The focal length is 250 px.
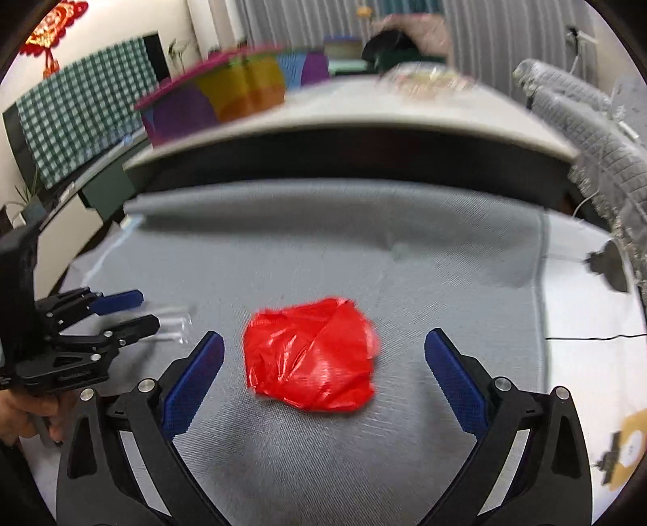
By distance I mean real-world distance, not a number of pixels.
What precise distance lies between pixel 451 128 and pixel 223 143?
0.672ft

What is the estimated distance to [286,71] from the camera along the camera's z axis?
9.20 inches

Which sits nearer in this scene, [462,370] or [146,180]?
[462,370]

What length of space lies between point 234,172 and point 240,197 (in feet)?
0.136

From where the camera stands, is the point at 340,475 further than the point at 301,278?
No

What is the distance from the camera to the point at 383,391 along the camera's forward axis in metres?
0.124

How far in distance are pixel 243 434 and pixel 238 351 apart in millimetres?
58

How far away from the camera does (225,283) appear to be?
0.667 feet

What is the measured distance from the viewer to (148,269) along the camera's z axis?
9.46 inches

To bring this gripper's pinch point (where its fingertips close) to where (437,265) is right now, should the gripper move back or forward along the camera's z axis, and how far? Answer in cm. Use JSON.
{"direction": "forward", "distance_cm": 4.0}

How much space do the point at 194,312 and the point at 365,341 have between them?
0.145 meters

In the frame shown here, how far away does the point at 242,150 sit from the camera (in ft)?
0.692

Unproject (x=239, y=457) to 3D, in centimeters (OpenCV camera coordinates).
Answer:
(-4.9, 11.2, 10.7)

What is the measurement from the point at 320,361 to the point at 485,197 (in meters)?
0.156

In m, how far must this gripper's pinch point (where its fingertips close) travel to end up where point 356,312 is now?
0.023

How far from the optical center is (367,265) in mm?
186

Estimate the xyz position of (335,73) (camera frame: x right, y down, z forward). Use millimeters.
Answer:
(28, -441, 444)

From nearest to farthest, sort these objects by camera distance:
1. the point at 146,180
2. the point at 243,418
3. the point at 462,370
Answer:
1. the point at 462,370
2. the point at 243,418
3. the point at 146,180

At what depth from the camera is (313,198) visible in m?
0.190

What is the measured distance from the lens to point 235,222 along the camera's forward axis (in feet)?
0.769

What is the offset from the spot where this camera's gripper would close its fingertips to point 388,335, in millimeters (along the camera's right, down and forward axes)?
(39, 7, 17)

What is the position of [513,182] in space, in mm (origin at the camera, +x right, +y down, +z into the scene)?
(141, -62, 137)

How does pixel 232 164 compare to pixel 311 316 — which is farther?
pixel 232 164

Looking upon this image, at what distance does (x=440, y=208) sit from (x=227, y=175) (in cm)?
20.8

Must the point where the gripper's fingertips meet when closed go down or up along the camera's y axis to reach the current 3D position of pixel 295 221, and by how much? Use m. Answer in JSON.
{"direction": "up", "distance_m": 0.074}

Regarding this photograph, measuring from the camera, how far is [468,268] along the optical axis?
0.524ft

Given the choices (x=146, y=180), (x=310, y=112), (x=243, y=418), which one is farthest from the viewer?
(x=146, y=180)
